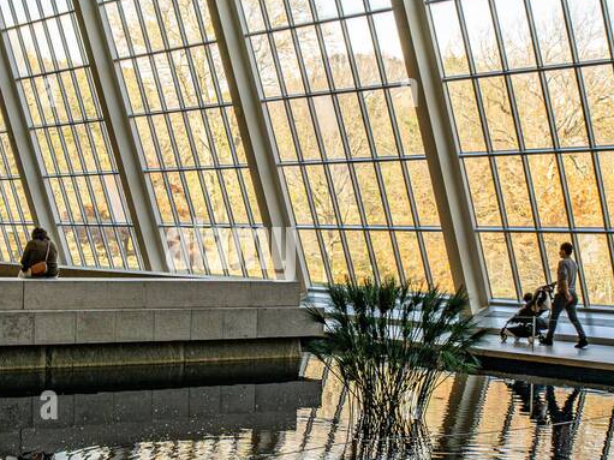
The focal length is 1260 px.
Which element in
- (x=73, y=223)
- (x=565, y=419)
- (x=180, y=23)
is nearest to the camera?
(x=565, y=419)

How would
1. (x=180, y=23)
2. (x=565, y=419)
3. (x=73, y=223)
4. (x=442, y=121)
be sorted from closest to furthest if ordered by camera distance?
(x=565, y=419) < (x=442, y=121) < (x=180, y=23) < (x=73, y=223)

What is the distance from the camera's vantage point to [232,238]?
1069 inches

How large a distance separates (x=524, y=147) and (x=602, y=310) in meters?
3.24

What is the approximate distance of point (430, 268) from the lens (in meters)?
24.4

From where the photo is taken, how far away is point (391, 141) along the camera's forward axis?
2397 centimetres

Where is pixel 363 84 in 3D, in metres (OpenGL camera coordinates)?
(1.05, 2.73, -24.05)

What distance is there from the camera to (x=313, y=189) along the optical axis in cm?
2573

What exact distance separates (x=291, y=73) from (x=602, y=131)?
6.62 metres

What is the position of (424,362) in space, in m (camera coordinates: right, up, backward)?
(1.12, -1.27, -12.07)

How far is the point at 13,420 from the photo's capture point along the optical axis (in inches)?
493

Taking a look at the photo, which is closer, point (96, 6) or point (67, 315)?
point (67, 315)

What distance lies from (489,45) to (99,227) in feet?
39.0

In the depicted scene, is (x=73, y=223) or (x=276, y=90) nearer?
(x=276, y=90)

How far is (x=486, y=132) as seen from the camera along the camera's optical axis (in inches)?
896

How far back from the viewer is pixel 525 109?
22.1 m

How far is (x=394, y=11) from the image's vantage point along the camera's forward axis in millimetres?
21976

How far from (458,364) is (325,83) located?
519 inches

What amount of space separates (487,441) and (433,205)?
1232cm

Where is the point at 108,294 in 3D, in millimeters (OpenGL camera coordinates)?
(-2572, -841, -16196)

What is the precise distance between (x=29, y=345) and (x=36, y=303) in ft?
1.75

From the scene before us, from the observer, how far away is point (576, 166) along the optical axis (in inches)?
863

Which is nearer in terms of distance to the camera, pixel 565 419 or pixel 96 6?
pixel 565 419
